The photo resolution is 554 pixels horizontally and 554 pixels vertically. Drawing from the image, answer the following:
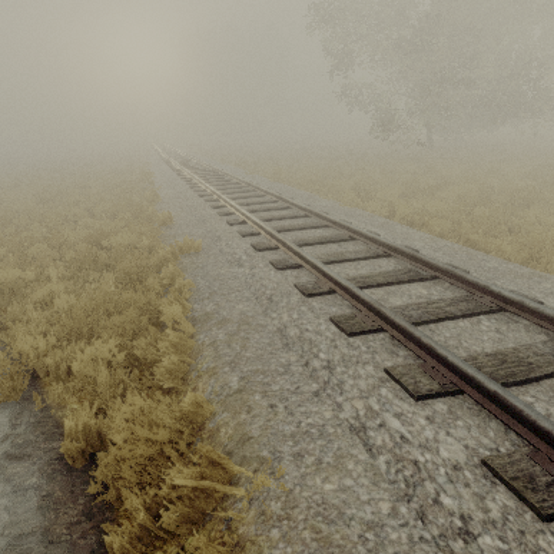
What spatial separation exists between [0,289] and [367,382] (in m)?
7.32

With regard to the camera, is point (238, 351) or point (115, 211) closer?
point (238, 351)

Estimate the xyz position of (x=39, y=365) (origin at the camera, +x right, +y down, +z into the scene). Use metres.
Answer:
(-3.05, 1.11, 5.73)

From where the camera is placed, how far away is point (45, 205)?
16582 mm

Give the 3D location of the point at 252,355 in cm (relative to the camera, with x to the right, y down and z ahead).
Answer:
(-29, 83, 517)

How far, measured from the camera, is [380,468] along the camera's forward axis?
3.60 m

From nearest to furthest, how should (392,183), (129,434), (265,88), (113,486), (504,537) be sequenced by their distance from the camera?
(504,537) → (129,434) → (113,486) → (392,183) → (265,88)

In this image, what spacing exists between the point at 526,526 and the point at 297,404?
1853 mm

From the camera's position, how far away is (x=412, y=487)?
338 cm

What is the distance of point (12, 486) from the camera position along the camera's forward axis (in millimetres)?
4199

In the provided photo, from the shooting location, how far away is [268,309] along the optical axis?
6.29m

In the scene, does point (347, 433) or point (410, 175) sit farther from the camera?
point (410, 175)

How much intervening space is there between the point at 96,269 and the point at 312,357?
6.29 meters

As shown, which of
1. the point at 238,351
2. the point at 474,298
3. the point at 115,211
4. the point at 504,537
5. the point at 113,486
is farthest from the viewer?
the point at 115,211

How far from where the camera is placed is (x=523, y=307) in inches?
218

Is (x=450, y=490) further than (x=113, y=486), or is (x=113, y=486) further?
(x=113, y=486)

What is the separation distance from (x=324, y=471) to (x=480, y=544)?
103cm

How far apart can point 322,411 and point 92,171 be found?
96.2ft

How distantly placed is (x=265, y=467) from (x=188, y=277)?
476 centimetres

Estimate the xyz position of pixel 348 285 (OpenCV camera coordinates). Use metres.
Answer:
(0.88, 0.07, 6.05)

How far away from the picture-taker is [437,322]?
18.1 ft

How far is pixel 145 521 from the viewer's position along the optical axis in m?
3.34

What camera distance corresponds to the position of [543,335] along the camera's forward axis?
519 cm
